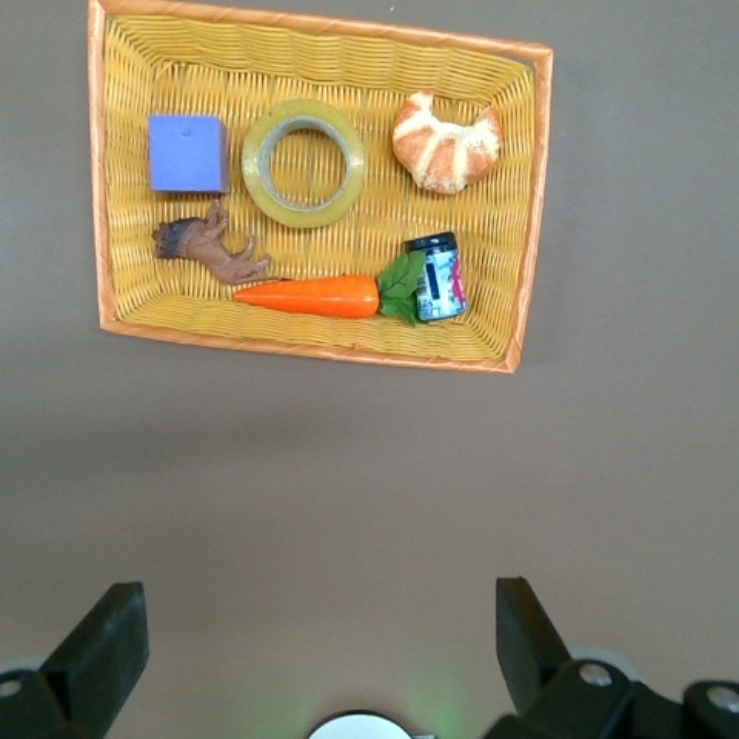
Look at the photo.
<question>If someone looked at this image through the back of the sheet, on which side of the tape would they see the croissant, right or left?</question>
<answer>left</answer>
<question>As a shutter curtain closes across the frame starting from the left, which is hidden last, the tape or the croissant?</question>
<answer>the croissant</answer>
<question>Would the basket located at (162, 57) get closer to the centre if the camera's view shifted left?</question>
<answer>yes</answer>
